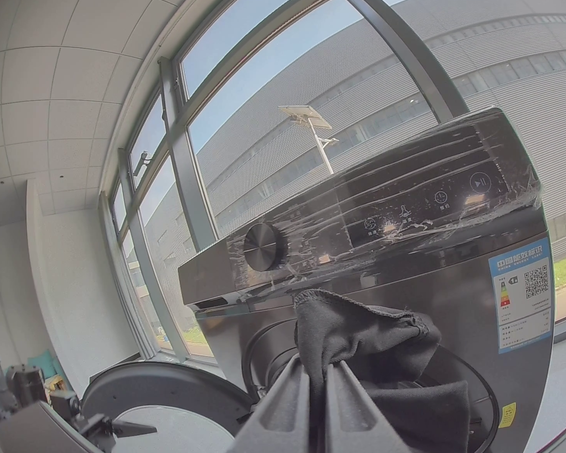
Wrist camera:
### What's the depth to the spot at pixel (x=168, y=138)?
1426 mm

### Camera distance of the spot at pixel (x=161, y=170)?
1903 mm

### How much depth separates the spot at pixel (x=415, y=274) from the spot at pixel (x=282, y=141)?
846 mm

